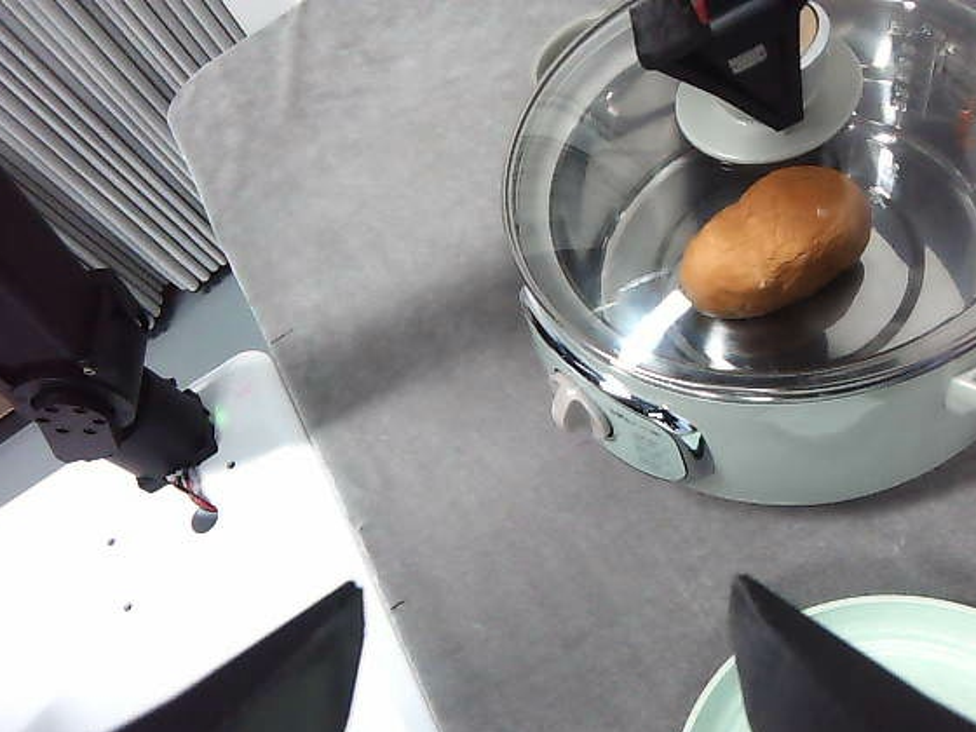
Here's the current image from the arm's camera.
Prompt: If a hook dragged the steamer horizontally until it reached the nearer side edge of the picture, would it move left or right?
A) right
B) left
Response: A

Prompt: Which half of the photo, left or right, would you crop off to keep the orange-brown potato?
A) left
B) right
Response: A

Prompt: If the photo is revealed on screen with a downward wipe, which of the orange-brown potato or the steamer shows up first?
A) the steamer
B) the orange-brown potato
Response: B

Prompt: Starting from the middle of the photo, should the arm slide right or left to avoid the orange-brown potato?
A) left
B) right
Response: A

